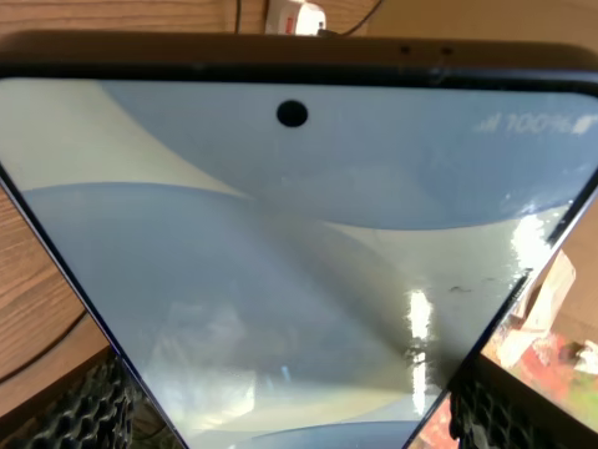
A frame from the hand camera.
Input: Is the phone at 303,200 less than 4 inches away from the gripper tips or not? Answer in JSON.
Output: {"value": true}
